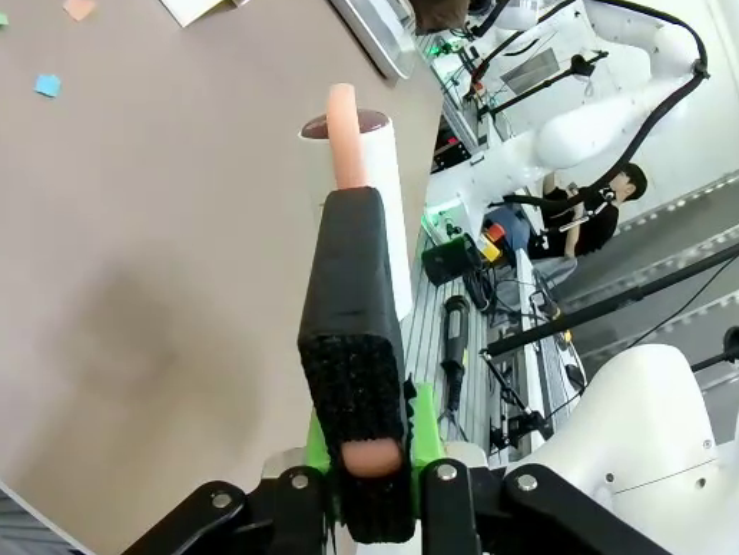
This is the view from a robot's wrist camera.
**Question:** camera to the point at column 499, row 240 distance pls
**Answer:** The point at column 499, row 240 sits about 135.3 cm away.

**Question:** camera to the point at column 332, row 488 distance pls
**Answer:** The point at column 332, row 488 sits about 11.3 cm away.

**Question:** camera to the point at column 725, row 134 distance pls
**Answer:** The point at column 725, row 134 sits about 363.3 cm away.

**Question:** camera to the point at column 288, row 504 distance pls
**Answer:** The point at column 288, row 504 sits about 9.7 cm away.

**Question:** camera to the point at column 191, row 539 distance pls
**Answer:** The point at column 191, row 539 sits about 8.6 cm away.

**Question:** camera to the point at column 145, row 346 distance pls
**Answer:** The point at column 145, row 346 sits about 25.7 cm away.

